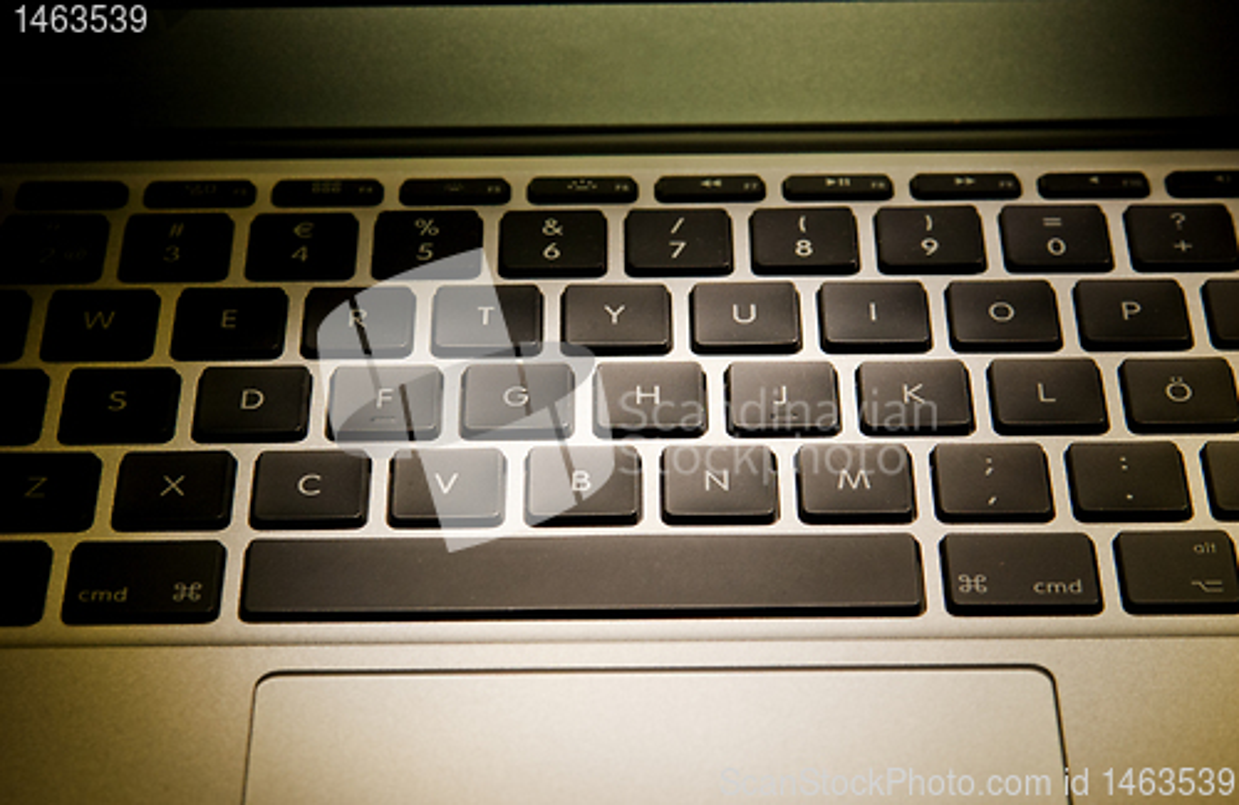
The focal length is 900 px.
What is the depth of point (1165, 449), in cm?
12.6
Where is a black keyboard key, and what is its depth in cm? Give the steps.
Position in the image: (583, 575)
Edges: (246, 580), (920, 570)
Span in the image = sqrt((920 - 246)^2 + (580 - 570)^2) = 674 px
True span: about 9.0 cm
Depth = focal length * true span / span in the image = 900 * 9.0 / 674 = 12.0 cm
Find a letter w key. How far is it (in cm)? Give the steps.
Position in the image: (100, 325)
Edges: (43, 335), (157, 320)
Span in the image = sqrt((157 - 43)^2 + (335 - 320)^2) = 115 px
True span: about 1.7 cm
Depth = focal length * true span / span in the image = 900 * 1.7 / 115 = 13.3 cm
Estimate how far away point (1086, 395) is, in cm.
12.9
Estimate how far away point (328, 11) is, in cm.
14.5
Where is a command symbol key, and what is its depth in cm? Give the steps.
Position in the image: (144, 583)
Edges: (65, 588), (221, 578)
Span in the image = sqrt((221 - 65)^2 + (588 - 578)^2) = 156 px
True span: about 2.1 cm
Depth = focal length * true span / span in the image = 900 * 2.1 / 156 = 12.1 cm
